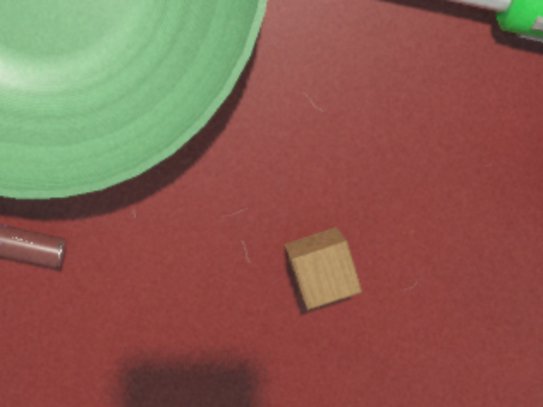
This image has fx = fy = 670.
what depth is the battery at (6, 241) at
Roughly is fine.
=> It's 29 centimeters away.
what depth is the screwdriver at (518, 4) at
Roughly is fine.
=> It's 28 centimeters away.
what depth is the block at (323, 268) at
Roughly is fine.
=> It's 29 centimeters away.
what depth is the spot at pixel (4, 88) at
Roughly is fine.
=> It's 28 centimeters away.
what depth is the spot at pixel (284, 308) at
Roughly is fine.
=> It's 32 centimeters away.
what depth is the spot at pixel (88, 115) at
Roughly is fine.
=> It's 28 centimeters away.
